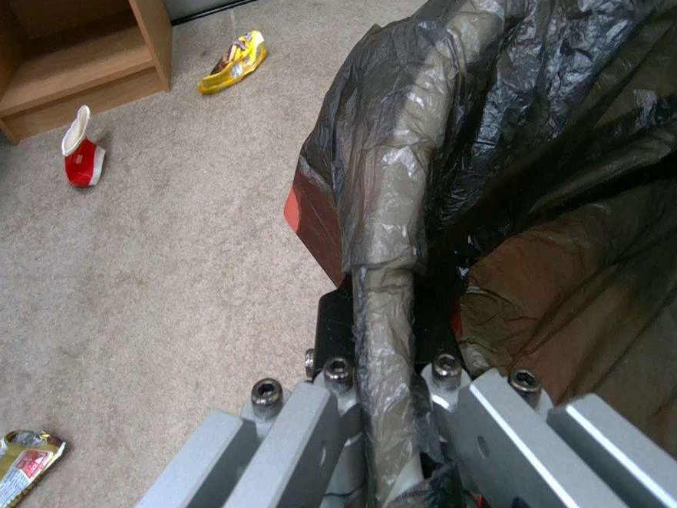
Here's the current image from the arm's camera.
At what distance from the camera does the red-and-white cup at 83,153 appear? 745 millimeters.
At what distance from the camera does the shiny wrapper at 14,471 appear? 475 millimeters.
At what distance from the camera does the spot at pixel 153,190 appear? 734 millimeters.
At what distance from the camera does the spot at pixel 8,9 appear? 927 millimeters.
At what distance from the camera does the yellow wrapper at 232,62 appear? 872 millimeters.
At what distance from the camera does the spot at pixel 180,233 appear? 667 millimeters.
